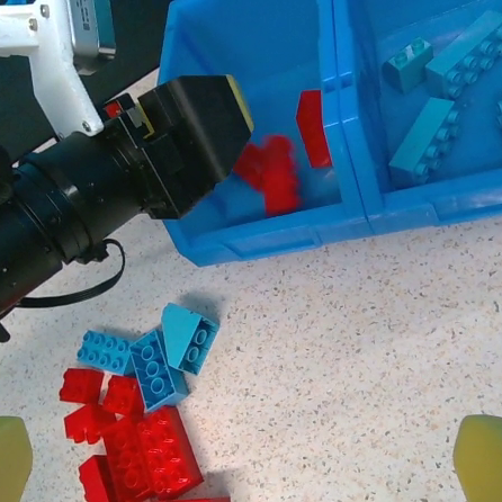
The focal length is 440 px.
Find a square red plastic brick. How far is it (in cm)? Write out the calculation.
Position in the image: (81, 383)
Edge pixels: (63, 383), (100, 388)
Apparent size = √((100 - 63)² + (388 - 383)²) = 37 px
True size ≈ 3.5 cm
Distance = focal length · true size / apparent size = 440 · 3.5 / 37 = 41.6 cm
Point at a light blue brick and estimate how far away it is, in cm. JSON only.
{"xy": [427, 143], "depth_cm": 32.1}
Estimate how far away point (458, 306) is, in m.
0.30
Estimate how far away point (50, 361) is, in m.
0.47
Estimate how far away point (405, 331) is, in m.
0.31
